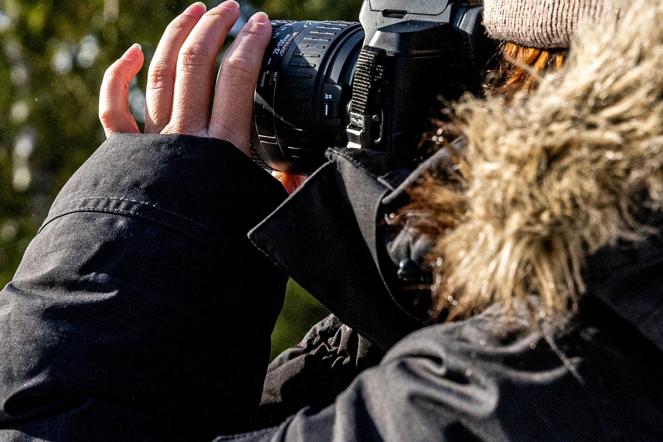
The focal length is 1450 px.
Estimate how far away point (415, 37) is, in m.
0.748
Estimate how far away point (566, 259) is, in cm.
57.5
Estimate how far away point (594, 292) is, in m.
0.577
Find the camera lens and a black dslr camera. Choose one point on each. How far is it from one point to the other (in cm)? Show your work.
Camera lens: at (304, 93), depth ≈ 79.3 cm
Black dslr camera: at (368, 75), depth ≈ 75.3 cm
Offset in the image plane ≈ 3.5 cm
Depth offset = 79.3 - 75.3 = 4.0 cm
Straight-line distance = sqrt(offset in the image plane^2 + depth offset^2) = sqrt(3.5^2 + 4.0^2) = 5.3 cm
